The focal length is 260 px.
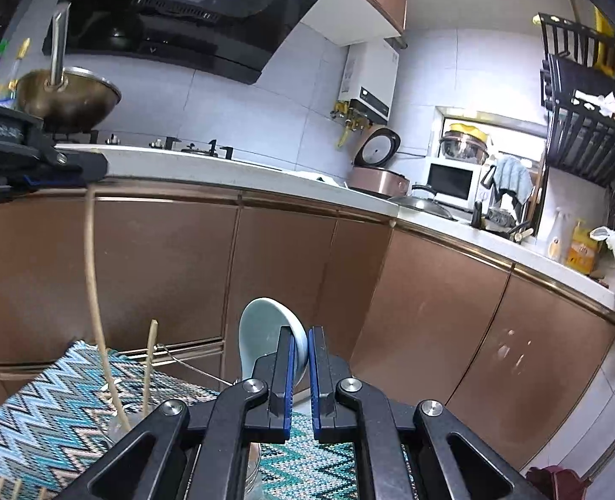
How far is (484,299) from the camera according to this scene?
2.155 feet

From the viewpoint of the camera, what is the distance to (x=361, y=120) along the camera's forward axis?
1.335 meters

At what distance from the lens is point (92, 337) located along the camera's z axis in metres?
0.341

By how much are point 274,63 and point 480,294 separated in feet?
4.015

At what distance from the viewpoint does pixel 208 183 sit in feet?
1.396

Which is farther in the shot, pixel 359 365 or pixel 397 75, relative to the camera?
pixel 397 75

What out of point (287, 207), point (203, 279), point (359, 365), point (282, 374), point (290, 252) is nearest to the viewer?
point (282, 374)

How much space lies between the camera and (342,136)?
1.361 meters

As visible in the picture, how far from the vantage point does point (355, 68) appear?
1.143 m

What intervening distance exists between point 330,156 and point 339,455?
1.340 metres

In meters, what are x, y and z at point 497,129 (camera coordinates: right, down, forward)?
(1.082, -0.708, 1.081)

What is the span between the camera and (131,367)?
0.321m

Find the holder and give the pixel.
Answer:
[124, 427]

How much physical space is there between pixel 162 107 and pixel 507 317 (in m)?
1.337

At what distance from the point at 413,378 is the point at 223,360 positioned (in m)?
0.671

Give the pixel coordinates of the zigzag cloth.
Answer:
(40, 410)

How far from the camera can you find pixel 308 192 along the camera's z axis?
581 mm

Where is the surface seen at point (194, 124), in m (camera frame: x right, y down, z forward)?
(-0.424, -0.483, 0.849)

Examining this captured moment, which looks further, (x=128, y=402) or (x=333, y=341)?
(x=333, y=341)

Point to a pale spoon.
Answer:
(269, 339)
